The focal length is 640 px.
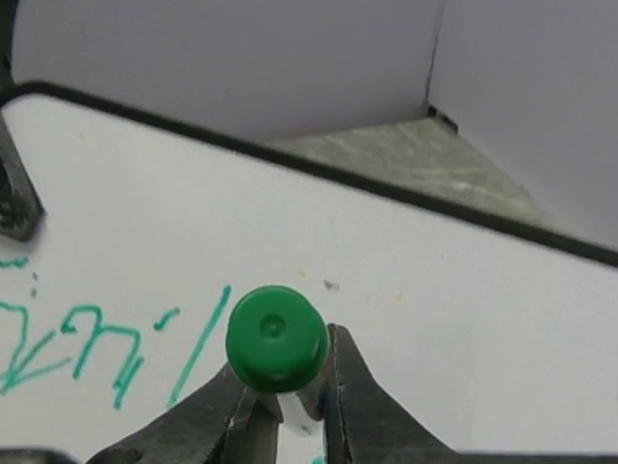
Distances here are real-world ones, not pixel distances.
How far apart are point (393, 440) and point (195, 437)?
0.026 metres

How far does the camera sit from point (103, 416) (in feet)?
0.739

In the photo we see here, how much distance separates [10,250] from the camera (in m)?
0.245

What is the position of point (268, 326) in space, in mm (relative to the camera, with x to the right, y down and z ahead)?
(-6, 14, 94)

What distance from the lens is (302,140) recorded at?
696mm

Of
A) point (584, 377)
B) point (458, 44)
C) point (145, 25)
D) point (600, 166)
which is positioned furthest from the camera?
point (458, 44)

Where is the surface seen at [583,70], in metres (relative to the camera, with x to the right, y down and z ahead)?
(0.243, -0.143, 0.563)

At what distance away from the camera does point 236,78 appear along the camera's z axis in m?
0.682

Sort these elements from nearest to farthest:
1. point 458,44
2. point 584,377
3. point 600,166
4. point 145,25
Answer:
point 584,377
point 600,166
point 145,25
point 458,44

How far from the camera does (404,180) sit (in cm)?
64.0

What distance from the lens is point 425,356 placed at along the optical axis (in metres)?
0.208

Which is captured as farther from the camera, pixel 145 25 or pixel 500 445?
pixel 145 25

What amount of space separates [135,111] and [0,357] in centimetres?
10.5

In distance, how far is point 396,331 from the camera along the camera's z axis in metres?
0.211

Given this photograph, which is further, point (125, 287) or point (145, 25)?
point (145, 25)

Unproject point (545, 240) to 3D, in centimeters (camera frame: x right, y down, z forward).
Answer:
(7.8, 0.3, 20.8)

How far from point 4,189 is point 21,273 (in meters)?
0.032

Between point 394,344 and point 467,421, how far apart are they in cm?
3.4

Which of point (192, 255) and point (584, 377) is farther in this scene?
point (192, 255)

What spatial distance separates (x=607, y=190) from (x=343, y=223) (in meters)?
0.423

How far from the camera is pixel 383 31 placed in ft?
2.366

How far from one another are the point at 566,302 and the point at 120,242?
15.7cm

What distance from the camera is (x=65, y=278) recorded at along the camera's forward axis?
238 millimetres
